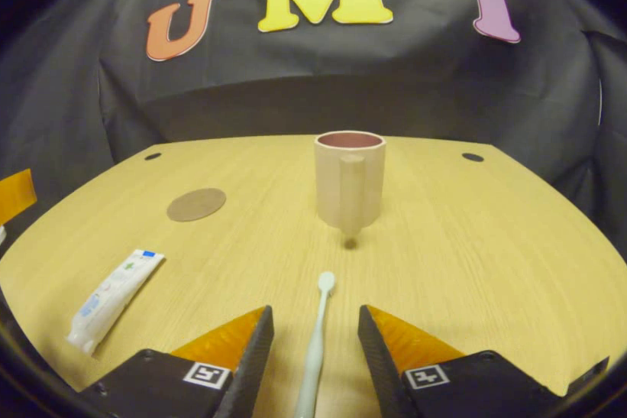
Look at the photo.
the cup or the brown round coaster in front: The cup
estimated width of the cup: 0.071 m
